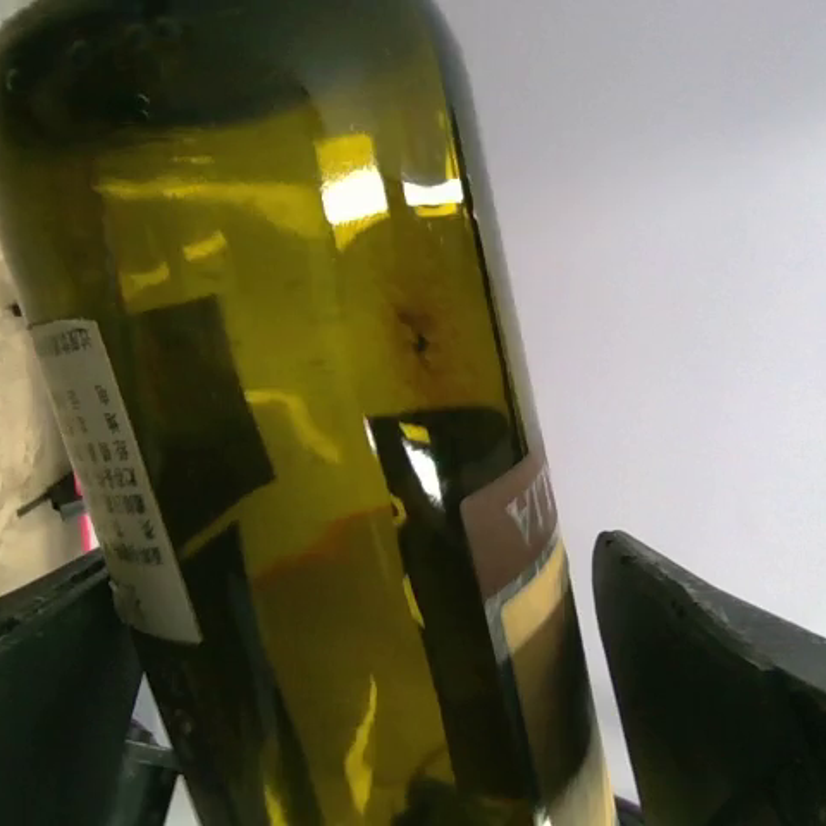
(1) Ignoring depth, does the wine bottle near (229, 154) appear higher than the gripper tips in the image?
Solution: yes
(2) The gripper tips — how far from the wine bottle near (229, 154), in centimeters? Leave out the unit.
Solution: 9.0
